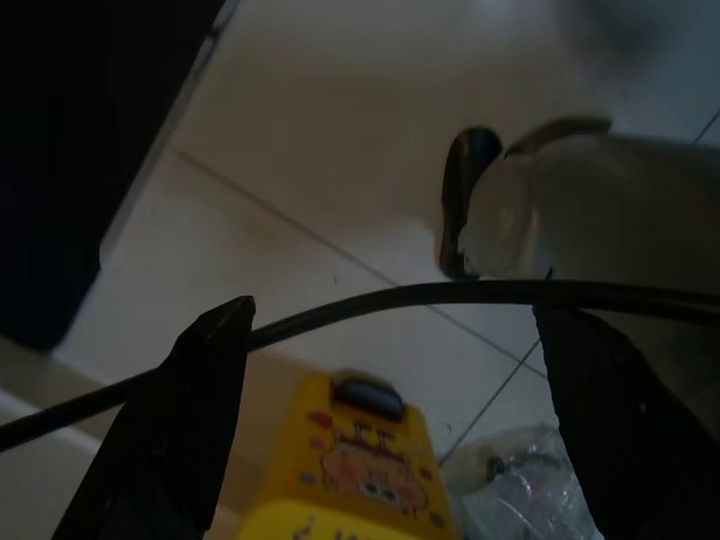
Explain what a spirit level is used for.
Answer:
It is used to check whether a surface is perfectly horizontal or vertical.
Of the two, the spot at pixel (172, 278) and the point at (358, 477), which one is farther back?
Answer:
spot at pixel (172, 278)
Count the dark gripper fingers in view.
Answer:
Two.
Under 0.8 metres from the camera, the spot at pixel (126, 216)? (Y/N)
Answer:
Y
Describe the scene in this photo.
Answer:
The view is dim and slightly blurry, looking over a light tiled floor. A yellow item with a cartoon picture and a dark part on top sits near the bottom, beside some crinkled clear plastic, and a pale rounded object is at the right. Two dark gripper fingers and a dark curved strip cross the lower part of the view.
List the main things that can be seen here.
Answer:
There is a yellow item with a cartoon picture, some clear plastic, a pale rounded object, a dark shape at the upper left, a dark curved strip and two dark gripper fingers on or above a tiled floor.
